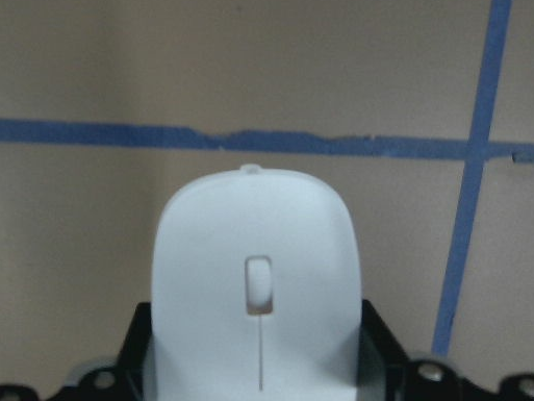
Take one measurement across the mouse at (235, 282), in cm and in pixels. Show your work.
True size ≈ 5.8 cm
Edge pixels: (152, 282), (360, 282)
Size in the image = 360 − 152 = 208 px
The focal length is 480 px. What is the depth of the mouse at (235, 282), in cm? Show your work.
Distance from the camera = focal length × true size / size in the image = 480 × 5.8 / 208 = 13.4 cm
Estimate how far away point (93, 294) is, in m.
0.219
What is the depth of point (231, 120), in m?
0.207
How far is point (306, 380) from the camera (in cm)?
13.6
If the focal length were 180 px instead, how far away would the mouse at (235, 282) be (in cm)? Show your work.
Distance from the camera = focal length × true size / size in the image = 180 × 5.8 / 208 = 5.0 cm
